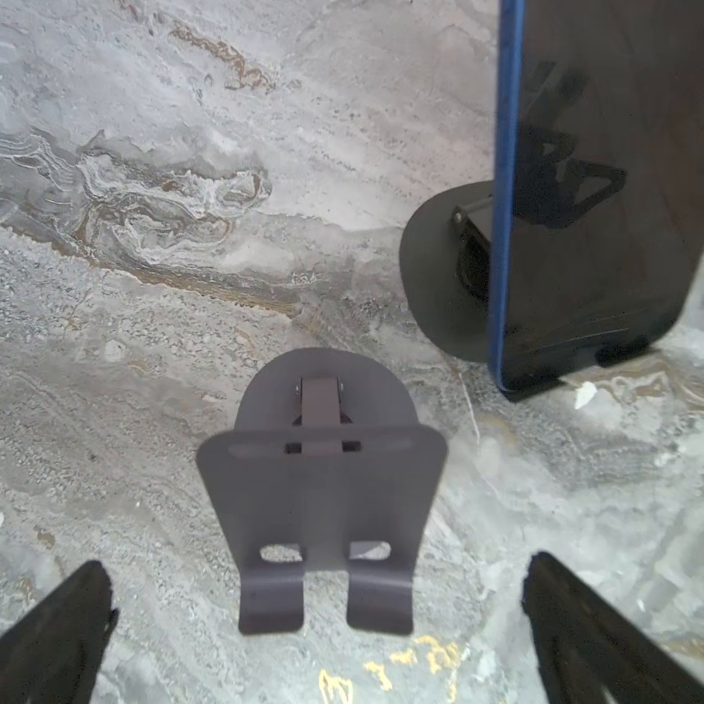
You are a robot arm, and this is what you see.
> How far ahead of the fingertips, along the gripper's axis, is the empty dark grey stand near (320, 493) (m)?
0.020 m
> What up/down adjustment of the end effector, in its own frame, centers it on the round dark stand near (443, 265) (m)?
Up 0.028 m
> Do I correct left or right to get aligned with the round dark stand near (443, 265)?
Right
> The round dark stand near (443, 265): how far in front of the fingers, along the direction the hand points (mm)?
132 mm
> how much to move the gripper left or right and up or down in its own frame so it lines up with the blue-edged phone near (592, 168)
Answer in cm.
Right 7.4 cm and up 7.6 cm
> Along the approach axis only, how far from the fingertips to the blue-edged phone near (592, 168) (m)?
0.055 m
